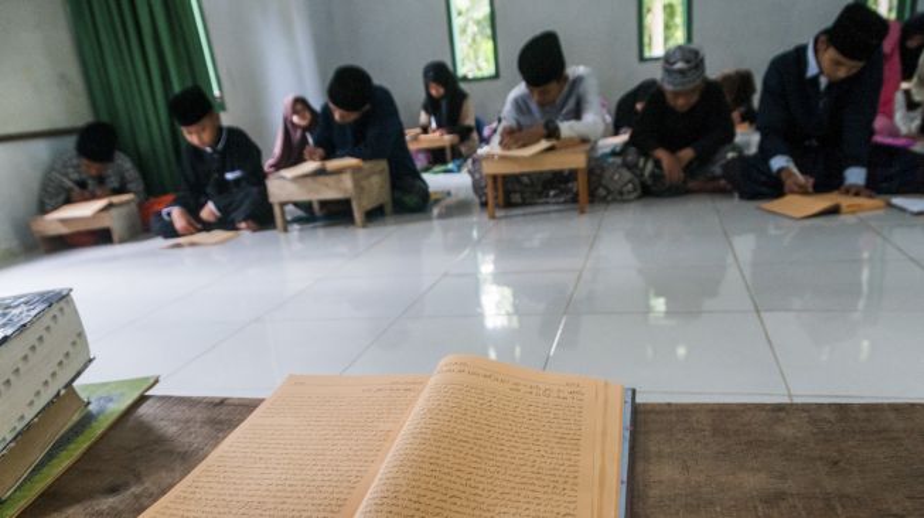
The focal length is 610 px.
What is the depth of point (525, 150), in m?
3.048
